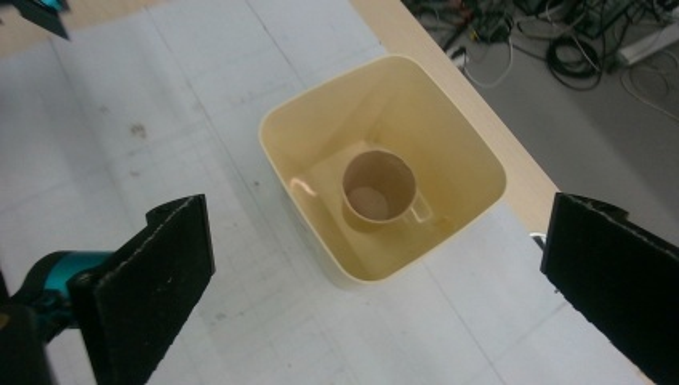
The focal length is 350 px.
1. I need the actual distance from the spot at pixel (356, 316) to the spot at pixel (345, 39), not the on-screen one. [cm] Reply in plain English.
It comes to 36.4 cm.
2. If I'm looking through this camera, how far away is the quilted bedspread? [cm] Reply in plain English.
This image doesn't seem to have a quilted bedspread in it.
